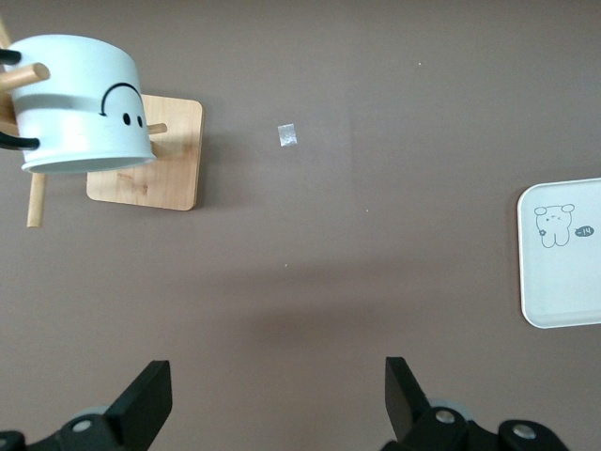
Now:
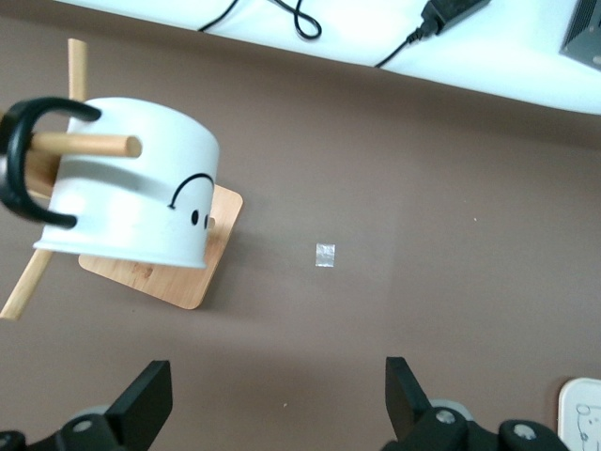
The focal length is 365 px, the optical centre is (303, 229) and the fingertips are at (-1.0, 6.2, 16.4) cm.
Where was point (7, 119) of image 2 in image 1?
out of view
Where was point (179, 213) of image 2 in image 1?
[112, 118]
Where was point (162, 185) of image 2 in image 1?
[89, 99]
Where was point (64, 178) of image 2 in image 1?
[19, 113]
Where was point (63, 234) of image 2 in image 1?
[35, 153]
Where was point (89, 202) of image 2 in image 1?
[43, 126]
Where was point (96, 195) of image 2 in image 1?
[45, 120]
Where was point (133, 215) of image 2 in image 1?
[77, 127]
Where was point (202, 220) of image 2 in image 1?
[135, 120]
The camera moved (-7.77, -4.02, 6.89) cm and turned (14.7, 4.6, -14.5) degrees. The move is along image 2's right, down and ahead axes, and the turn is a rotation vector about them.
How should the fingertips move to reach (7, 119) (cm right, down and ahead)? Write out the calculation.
In image 1: out of view, so can't triangulate
Depth by eye ~ 15.8 cm
Right of the camera ~ -13.0 cm
Down from the camera ~ -4.8 cm
From the fingertips = (right, down, depth) - fingertips = (-13.0, -4.8, 15.8) - (-1.0, 6.2, 16.4) = (-12.0, -11.0, -0.6) cm
Between the fingers? no
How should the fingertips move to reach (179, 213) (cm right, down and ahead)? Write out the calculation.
In image 1: (112, 118)
Lens distortion: small
Corrected for the turn = (112, 118) rotated by (-14.7, -4.6, 14.5) degrees = (108, 165)
Parallax in x = 108 - 179 = -71 px
Pixels from centre = 108 - 303 = -195 px
Depth = (focal length * move right - pixels from centre * move ahead) / parallax = (365 * (-7.77) - (-195) * 6.89) / (-71) = (-2836.05 - (-1343.55)) / (-71) = -1492.5 / (-71) = 21.0 cm
Right of the camera = (x - centre x) * depth / focal length = (179 - 303) * 21.0 / 365 = -7.1 cm
Down from the camera = (y - centre y) * depth / focal length = (213 - 229) * 21.0 / 365 = -0.9 cm
From the fingertips = (right, down, depth) - fingertips = (-7.1, -0.9, 21.0) - (-1.0, 6.2, 16.4) = (-6.1, -7.1, 4.6) cm
Between the fingers? no
